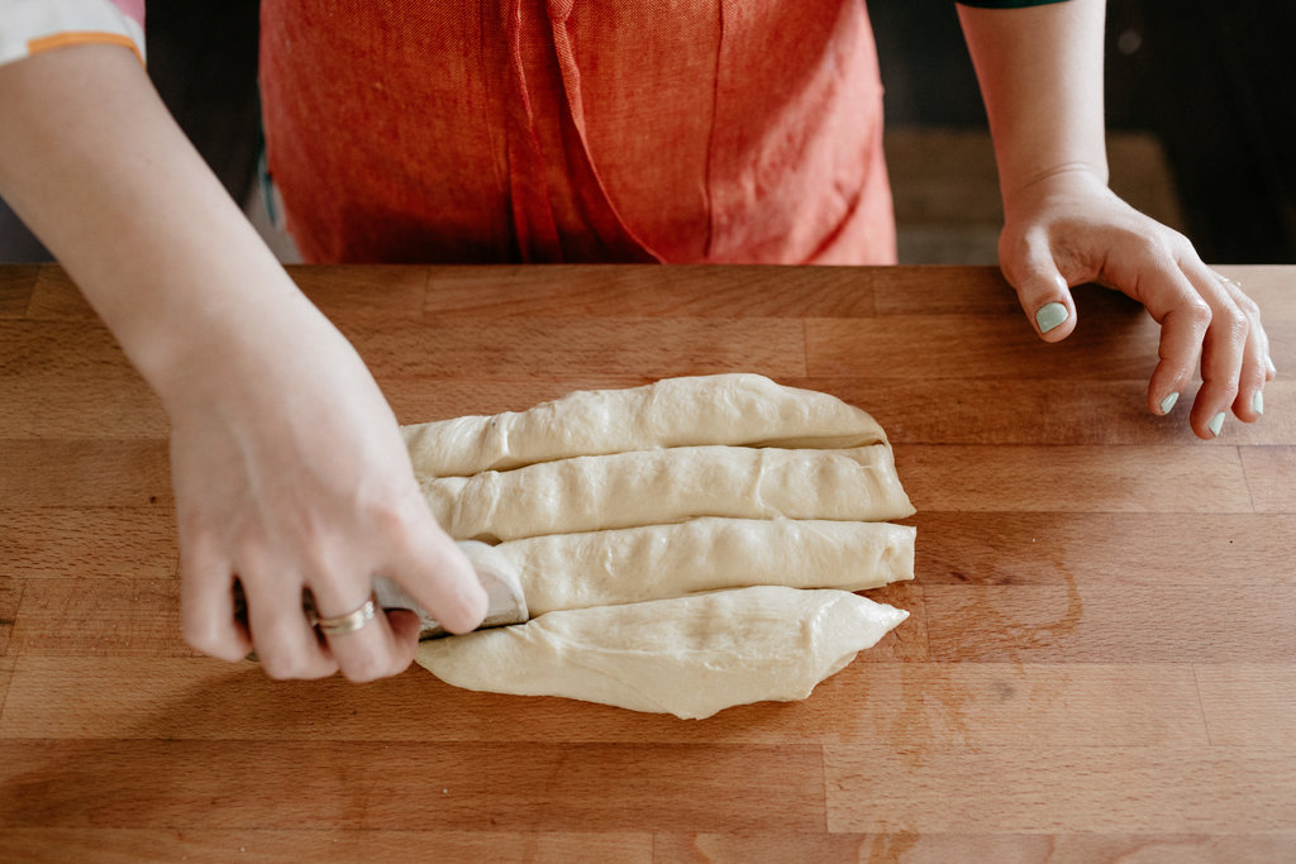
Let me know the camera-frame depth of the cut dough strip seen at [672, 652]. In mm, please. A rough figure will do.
576
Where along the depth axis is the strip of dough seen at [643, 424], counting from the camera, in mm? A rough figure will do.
644
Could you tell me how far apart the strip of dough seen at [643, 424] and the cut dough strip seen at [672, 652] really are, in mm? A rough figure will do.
135
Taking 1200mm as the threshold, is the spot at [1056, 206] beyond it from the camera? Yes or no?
No.
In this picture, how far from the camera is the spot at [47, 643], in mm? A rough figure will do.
602
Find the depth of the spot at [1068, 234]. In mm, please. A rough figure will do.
655
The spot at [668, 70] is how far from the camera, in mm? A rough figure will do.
619
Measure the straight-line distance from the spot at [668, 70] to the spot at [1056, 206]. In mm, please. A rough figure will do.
237
